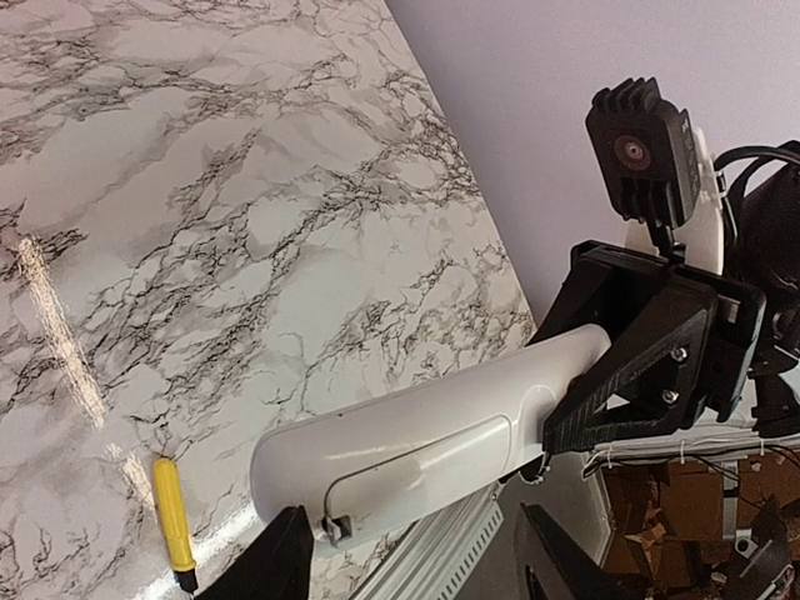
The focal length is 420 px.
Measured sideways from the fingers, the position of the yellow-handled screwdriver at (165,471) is 16.8 centimeters left.
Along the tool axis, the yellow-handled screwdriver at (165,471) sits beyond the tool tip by 11.2 centimeters.
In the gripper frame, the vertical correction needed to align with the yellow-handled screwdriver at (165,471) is 11.4 centimeters down.
